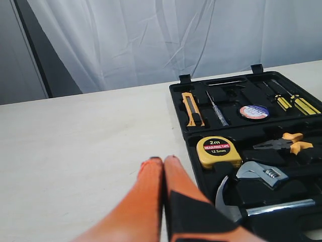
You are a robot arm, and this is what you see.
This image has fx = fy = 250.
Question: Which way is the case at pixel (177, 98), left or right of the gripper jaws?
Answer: right

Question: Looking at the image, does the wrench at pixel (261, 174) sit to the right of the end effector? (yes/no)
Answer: yes

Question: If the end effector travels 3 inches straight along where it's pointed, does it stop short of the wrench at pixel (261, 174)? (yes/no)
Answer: yes

